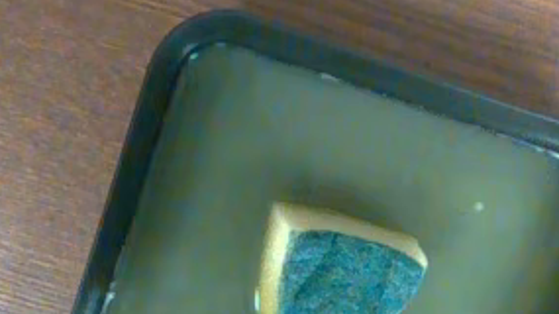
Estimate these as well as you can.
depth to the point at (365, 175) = 248 mm
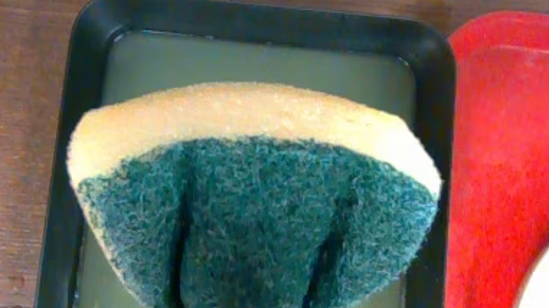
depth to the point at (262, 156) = 63 mm
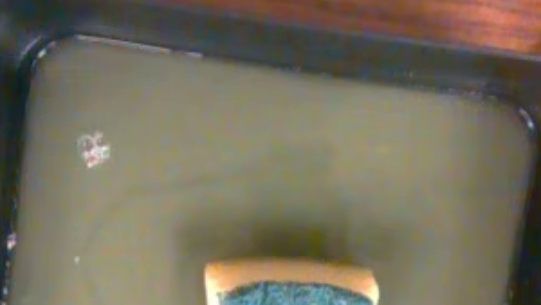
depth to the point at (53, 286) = 202 mm
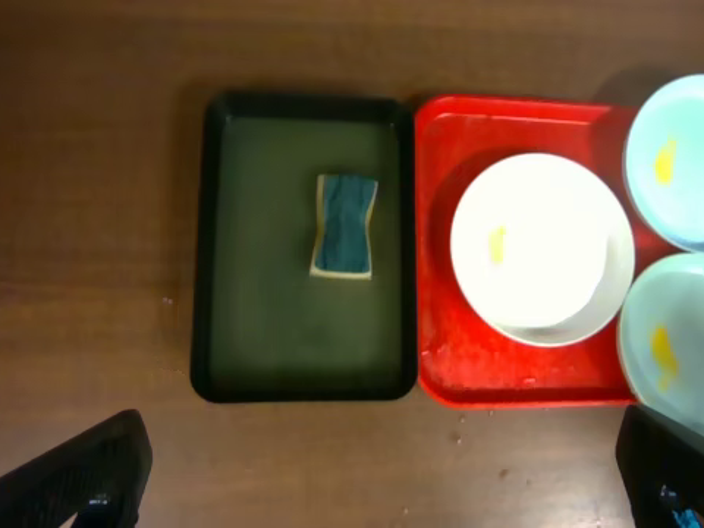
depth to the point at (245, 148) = 458 mm
